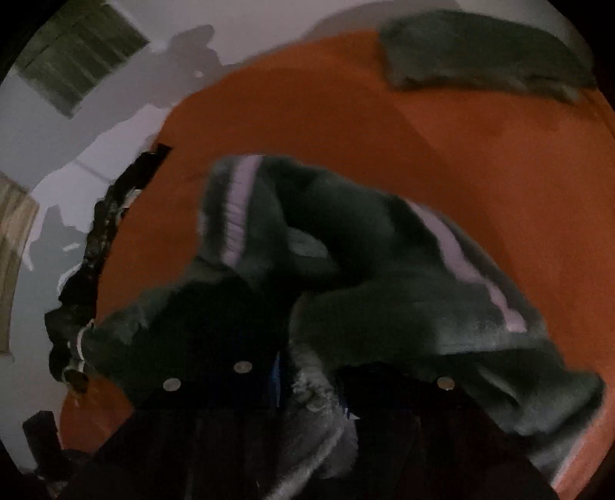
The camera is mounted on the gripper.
What distance separates the spot at (223,88) from the camera? Give it in inches. Return JSON.
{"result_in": 18.1}
distance the spot at (451,109) and the spot at (295,139)
Give it in inches. Return JSON.
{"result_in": 7.6}
The spot at (223,88) is how far from the spot at (285,112)? Give it in inches. Return JSON.
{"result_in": 12.9}
Give the depth of the spot at (285,112) relative to the camera. Give it in inches. Return JSON.
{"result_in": 11.7}
